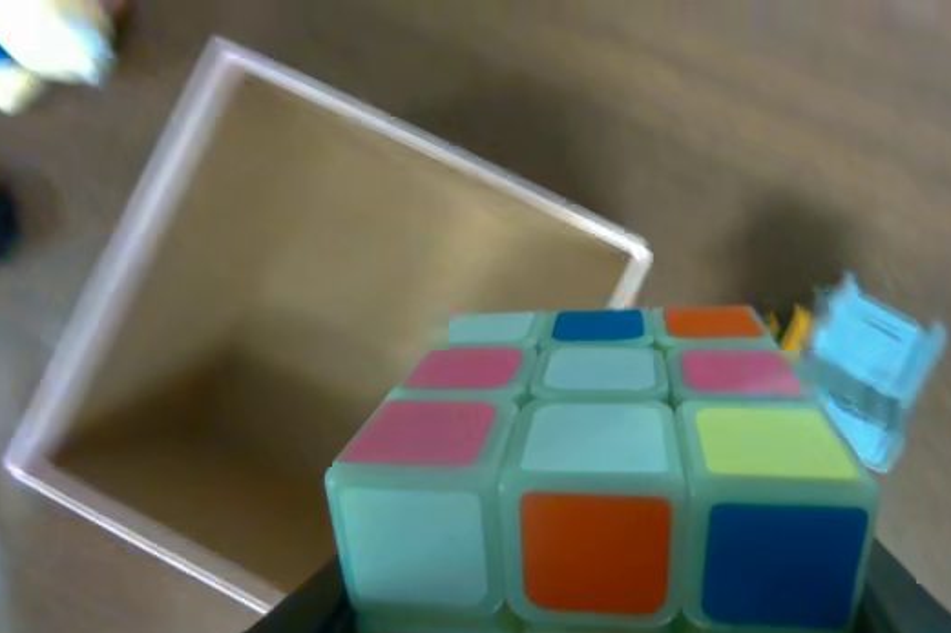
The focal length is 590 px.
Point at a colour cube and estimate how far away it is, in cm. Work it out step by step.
Position in the image: (592, 480)
Edges: (502, 514), (683, 514)
Apparent size = 683 - 502 = 181 px
True size ≈ 1.9 cm
Distance = focal length · true size / apparent size = 590 · 1.9 / 181 = 6.2 cm
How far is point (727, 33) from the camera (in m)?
0.324
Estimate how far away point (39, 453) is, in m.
0.235
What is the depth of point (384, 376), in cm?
32.3
